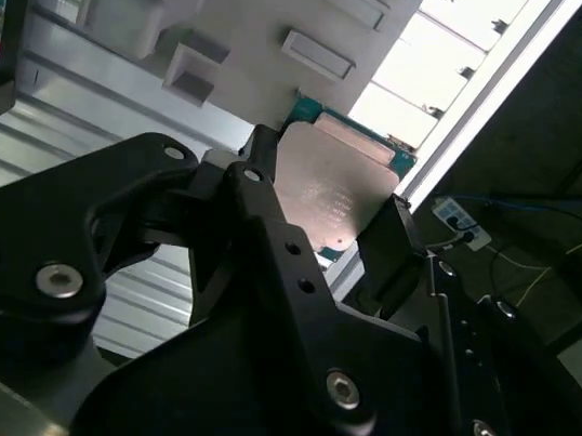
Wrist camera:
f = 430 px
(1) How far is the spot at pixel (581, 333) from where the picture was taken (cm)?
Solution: 161.0 centimeters
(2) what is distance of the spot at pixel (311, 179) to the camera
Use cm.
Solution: 14.2 centimeters
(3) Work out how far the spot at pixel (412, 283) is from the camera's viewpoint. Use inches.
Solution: 4.8 inches
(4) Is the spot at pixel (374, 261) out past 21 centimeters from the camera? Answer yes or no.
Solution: no
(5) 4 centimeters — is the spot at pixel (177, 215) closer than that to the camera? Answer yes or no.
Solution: no
